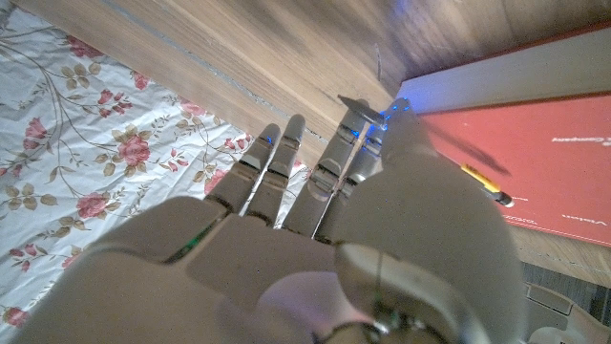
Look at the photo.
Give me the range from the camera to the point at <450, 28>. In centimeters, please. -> 11.8 cm
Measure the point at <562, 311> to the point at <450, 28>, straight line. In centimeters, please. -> 43.6 cm
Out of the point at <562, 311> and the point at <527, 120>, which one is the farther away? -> the point at <562, 311>
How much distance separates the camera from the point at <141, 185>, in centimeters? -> 47.0 cm
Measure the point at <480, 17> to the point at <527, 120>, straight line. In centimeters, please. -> 5.3 cm
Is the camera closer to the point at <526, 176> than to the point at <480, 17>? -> no
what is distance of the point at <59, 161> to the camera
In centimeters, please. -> 41.2 cm
